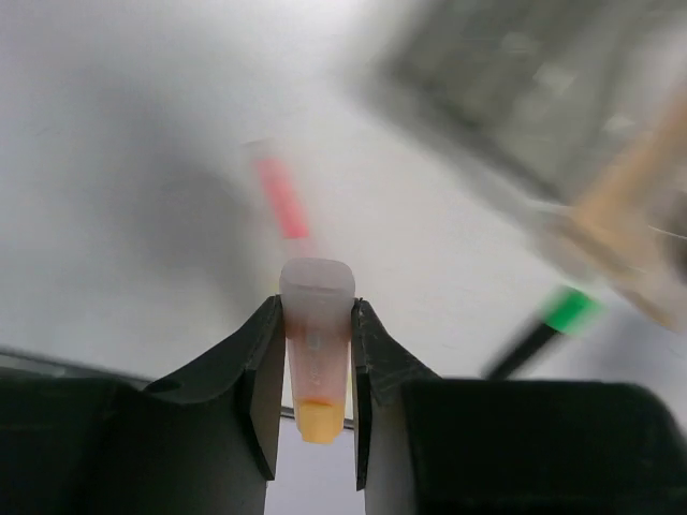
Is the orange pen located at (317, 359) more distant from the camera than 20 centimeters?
No.
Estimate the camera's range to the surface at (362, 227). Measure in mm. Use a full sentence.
The surface at (362, 227) has a depth from the camera of 232 millimeters.
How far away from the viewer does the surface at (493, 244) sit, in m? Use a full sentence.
The surface at (493, 244) lies at roughly 0.261 meters from the camera.
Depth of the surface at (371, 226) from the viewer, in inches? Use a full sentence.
Looking through the camera, the surface at (371, 226) is about 9.1 inches away.
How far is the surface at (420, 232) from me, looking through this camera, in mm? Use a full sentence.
The surface at (420, 232) has a depth from the camera of 242 millimeters.
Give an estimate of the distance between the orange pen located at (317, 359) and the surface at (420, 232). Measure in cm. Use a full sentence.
The distance separating the orange pen located at (317, 359) and the surface at (420, 232) is roughly 11.9 centimeters.
